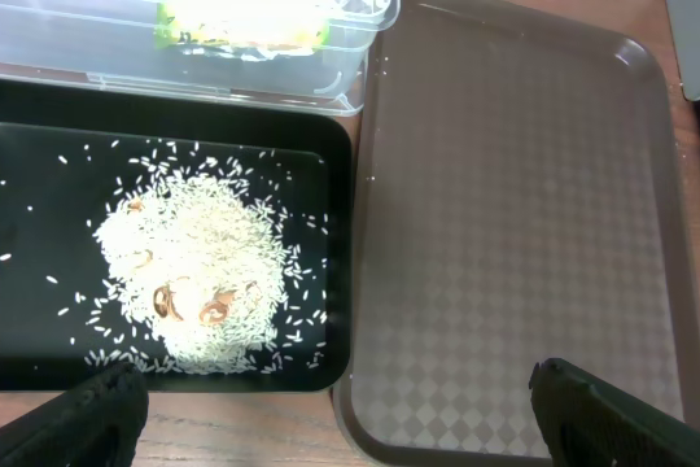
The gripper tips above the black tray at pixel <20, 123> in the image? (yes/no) No
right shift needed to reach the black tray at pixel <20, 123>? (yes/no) No
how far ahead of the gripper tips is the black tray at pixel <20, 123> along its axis About 9 inches
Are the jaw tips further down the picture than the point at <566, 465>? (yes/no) No
